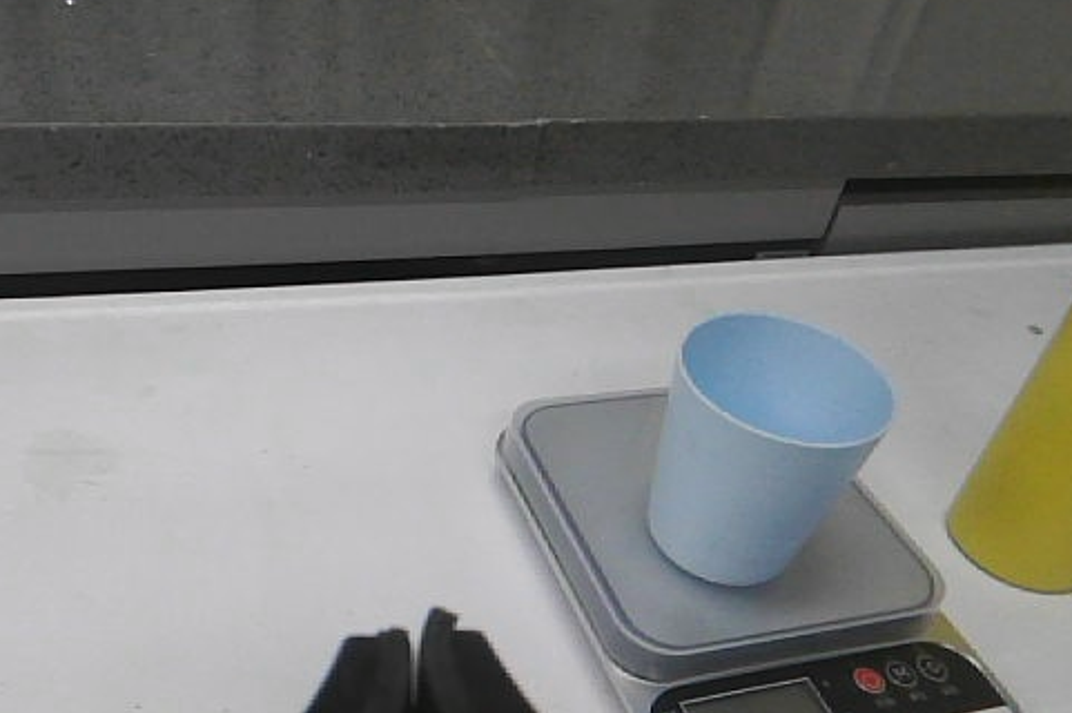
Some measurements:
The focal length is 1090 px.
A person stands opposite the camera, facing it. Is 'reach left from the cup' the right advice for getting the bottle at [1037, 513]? Yes.
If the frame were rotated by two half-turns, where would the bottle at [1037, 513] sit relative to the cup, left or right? Right.
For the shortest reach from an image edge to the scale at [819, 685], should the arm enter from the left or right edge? Right.
